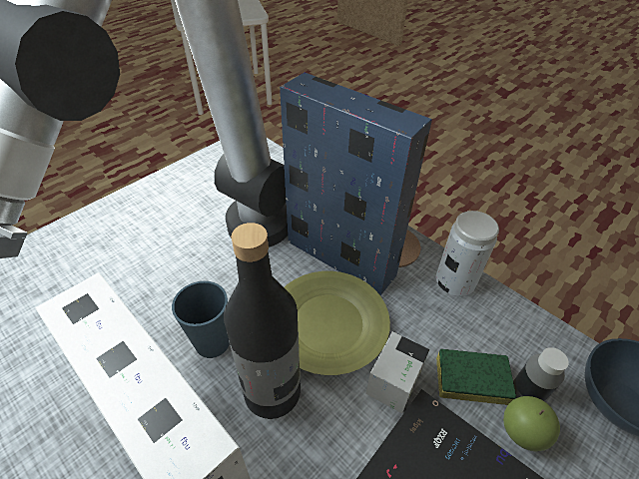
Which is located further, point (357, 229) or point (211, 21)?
point (357, 229)

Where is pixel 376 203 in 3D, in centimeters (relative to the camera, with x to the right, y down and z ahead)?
(7.6, -4.8, 57.8)

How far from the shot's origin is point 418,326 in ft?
2.17

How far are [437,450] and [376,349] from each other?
15.1 centimetres

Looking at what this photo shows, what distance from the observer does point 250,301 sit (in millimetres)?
408

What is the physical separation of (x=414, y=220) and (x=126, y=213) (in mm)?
1255

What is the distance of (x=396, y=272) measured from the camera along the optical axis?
71.7 centimetres

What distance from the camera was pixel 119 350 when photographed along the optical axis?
333mm

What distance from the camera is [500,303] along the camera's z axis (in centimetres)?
69.1

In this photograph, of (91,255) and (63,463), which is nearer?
(63,463)

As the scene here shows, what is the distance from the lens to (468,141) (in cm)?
222.2

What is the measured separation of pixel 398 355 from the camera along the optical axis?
1.833ft

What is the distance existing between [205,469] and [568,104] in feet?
9.25

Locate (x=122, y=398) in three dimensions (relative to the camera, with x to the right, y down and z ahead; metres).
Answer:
(-0.138, 0.112, 0.307)

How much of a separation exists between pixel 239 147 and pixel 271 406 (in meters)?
0.35

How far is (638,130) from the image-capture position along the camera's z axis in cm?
231.4

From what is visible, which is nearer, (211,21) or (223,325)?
(211,21)
